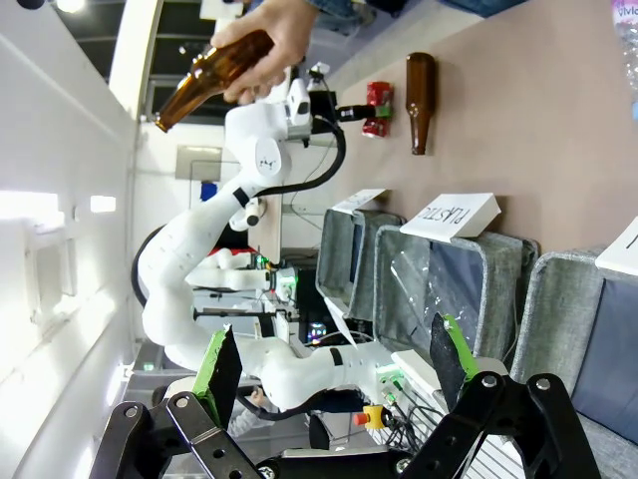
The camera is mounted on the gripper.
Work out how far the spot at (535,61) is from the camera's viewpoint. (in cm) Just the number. 34.5
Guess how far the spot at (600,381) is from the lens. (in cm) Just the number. 27.0
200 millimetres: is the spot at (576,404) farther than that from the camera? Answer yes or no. yes
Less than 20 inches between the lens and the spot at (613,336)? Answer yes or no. yes
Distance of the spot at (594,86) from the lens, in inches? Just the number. 10.4
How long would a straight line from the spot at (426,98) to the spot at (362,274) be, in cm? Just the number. 33.3
